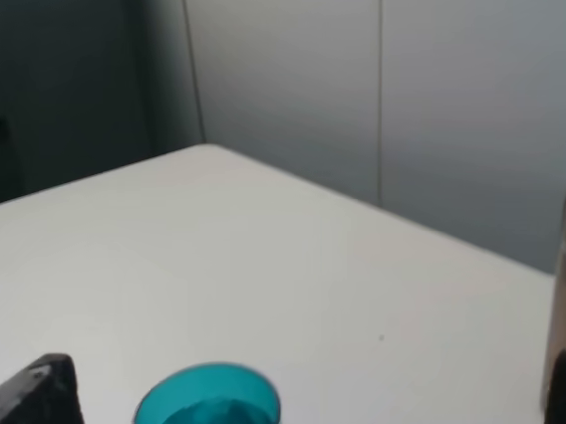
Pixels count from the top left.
Operator: camera to the cup at (207,414) distance pls
Robot: 0.323 m
Operator: Which would the camera see as farther away: the spot at (398,74) or the spot at (548,141)?
Robot: The spot at (398,74)
Operator: Determine whether the spot at (545,262) is positioned farther from the camera than the spot at (136,370). Yes or no?
Robot: Yes
Operator: I'd like the distance from the camera to the spot at (386,27).
Robot: 0.701 m
